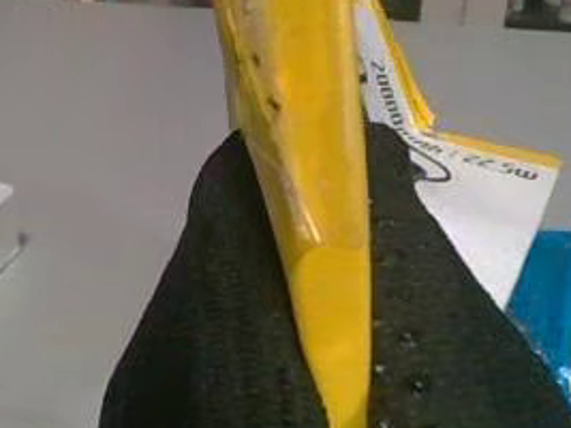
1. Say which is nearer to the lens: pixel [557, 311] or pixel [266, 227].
pixel [266, 227]
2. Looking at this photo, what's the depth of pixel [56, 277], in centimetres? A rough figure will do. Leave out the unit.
39
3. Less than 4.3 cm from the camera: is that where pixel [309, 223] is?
No
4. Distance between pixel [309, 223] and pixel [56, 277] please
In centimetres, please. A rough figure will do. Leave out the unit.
35
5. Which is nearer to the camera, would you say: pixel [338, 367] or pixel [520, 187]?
pixel [338, 367]
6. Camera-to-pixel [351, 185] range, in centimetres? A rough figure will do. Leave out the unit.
6
